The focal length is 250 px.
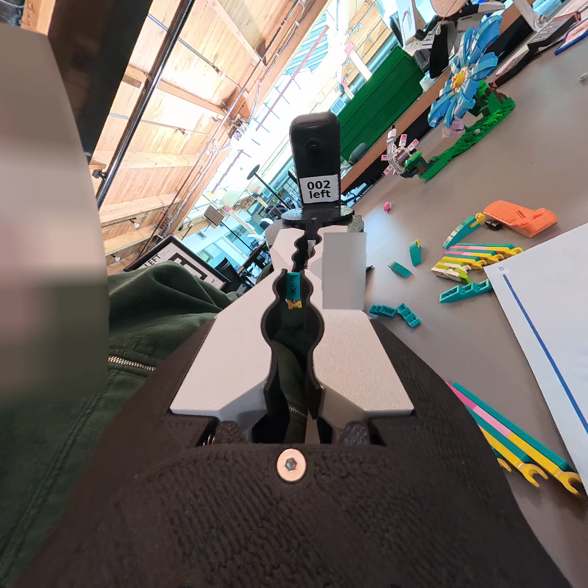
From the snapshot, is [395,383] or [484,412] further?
[484,412]

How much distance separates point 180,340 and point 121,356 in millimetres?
53

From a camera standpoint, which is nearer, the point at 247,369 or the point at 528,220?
the point at 247,369

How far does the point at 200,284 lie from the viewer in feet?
1.196

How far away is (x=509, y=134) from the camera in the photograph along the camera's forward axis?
0.296m

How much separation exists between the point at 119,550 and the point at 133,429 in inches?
0.98

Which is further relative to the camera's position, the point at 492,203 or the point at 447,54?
the point at 447,54

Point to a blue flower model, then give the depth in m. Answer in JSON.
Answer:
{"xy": [461, 86], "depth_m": 0.342}

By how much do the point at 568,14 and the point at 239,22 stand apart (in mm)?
5568

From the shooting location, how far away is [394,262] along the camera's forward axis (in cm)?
27.0

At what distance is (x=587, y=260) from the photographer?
127 millimetres

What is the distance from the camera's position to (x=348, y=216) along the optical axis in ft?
0.773

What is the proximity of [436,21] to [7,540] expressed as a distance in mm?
1093

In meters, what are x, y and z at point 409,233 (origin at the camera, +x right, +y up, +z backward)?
(0.149, 0.077, -0.317)

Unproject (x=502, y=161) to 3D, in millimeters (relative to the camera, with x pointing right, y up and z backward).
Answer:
(224, 142, -266)

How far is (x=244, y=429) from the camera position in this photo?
0.073 m

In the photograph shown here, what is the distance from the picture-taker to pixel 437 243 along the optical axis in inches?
9.96

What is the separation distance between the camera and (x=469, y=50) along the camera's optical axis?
32.8 cm
